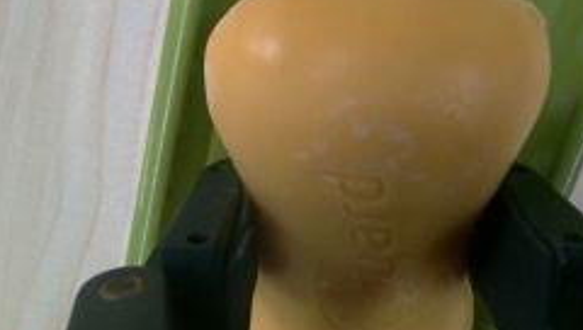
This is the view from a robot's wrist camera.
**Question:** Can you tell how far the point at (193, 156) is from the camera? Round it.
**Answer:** 12 cm

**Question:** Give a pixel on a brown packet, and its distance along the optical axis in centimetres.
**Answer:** I'd need a view that shows the brown packet, and this one doesn't.

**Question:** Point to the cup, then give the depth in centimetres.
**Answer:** I can't tell, because I don't see any cup.

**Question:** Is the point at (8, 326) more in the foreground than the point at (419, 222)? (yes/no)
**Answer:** no

